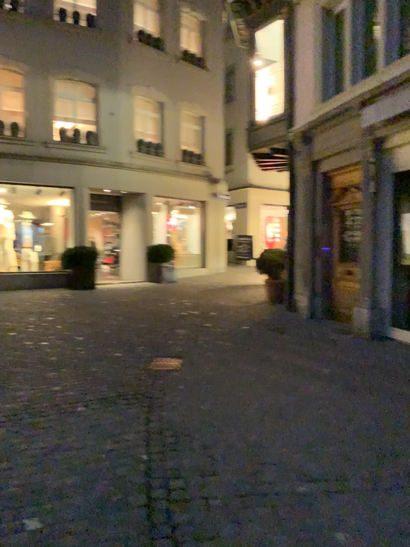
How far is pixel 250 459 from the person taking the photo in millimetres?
2758

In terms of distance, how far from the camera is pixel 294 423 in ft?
10.8

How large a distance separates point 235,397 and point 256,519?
167 centimetres

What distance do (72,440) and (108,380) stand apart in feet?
4.22

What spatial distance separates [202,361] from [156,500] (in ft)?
8.73

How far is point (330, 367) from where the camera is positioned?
4.59m

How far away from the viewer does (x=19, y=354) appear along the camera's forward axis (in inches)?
196

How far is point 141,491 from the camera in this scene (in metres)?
2.41

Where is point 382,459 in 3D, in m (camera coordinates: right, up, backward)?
(1.07, -1.15, -2.71)

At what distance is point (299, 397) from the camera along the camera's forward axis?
3807mm

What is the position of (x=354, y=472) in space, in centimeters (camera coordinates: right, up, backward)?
(85, -116, -257)

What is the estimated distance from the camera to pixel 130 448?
2.90 m

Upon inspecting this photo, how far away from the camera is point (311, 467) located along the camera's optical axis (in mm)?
2631

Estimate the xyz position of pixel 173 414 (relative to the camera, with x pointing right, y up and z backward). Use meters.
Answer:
(-0.24, -1.12, -3.47)

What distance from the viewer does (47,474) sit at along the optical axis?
255 centimetres
